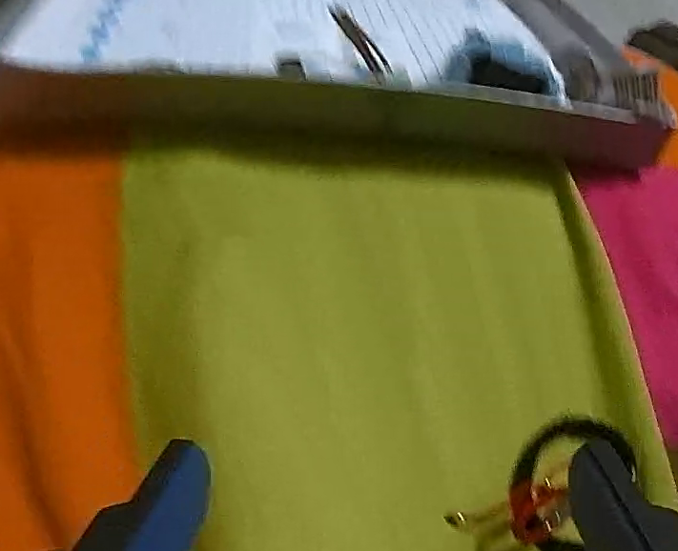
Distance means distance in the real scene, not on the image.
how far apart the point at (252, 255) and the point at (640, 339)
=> 17.6 cm
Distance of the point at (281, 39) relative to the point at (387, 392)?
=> 20.9 cm
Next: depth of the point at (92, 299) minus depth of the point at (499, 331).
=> -3.3 cm
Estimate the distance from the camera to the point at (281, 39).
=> 31.1 cm
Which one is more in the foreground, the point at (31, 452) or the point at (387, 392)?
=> the point at (31, 452)
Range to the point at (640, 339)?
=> 24.3 cm
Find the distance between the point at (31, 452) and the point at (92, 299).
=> 5.9 cm
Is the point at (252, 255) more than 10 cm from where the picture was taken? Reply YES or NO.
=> YES
